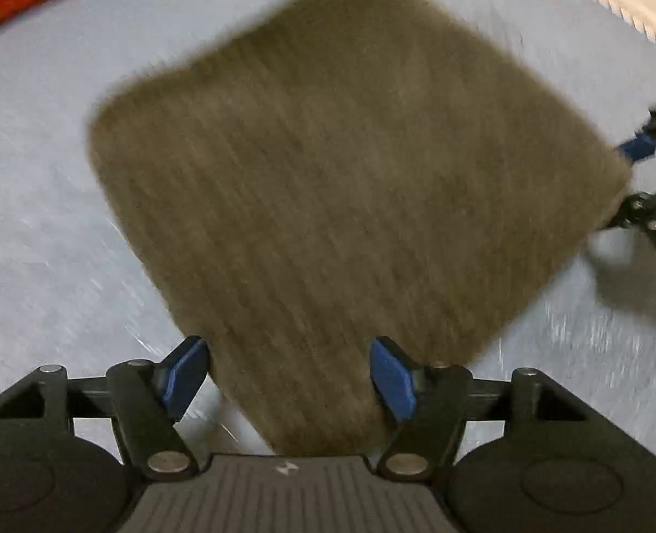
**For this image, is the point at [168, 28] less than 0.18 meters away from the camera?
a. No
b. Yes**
a

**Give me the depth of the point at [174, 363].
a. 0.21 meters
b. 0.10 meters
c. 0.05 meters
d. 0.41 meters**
b

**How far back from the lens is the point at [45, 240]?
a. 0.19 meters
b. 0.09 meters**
a

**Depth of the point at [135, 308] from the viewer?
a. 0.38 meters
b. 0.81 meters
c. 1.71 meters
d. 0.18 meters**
d

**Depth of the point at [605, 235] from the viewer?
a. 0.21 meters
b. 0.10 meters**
a

